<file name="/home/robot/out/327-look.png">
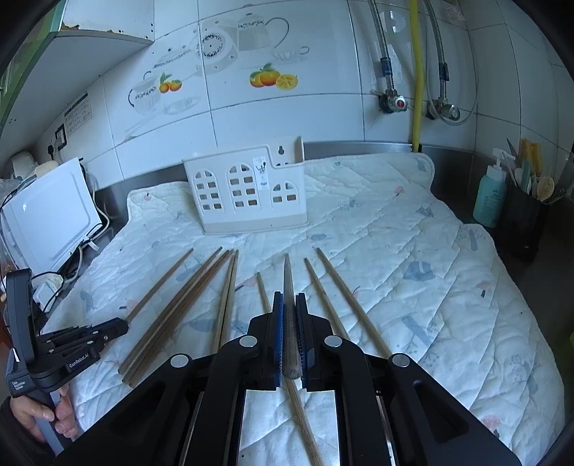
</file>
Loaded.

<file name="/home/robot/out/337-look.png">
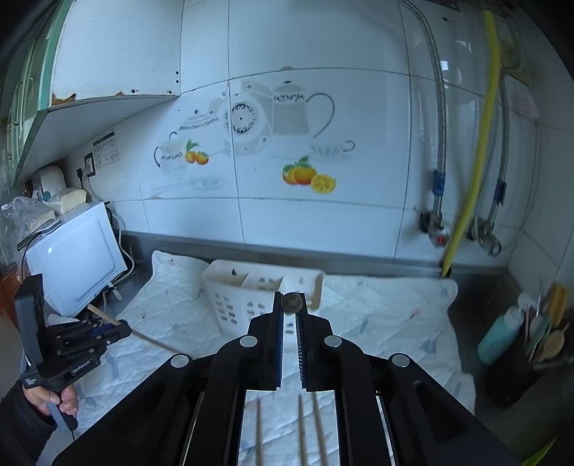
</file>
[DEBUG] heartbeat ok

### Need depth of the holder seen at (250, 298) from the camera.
Approximately 32.2 centimetres.

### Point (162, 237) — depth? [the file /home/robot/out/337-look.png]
About 56.2 centimetres.

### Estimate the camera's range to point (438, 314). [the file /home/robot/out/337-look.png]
That's 39.5 centimetres.

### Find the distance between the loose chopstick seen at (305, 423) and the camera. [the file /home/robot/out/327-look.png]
12.7 centimetres.

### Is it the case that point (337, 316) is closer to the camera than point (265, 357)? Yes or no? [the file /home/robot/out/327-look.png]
No.

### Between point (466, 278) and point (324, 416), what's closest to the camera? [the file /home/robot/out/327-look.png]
point (324, 416)

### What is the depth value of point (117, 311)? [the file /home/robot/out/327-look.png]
Estimated at 23.9 centimetres.

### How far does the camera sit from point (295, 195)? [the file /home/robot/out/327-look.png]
Its depth is about 34.2 centimetres.

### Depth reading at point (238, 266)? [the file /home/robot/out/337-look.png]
Estimated at 38.3 centimetres.

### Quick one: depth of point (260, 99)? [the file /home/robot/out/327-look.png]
The camera is 39.3 centimetres from point (260, 99).

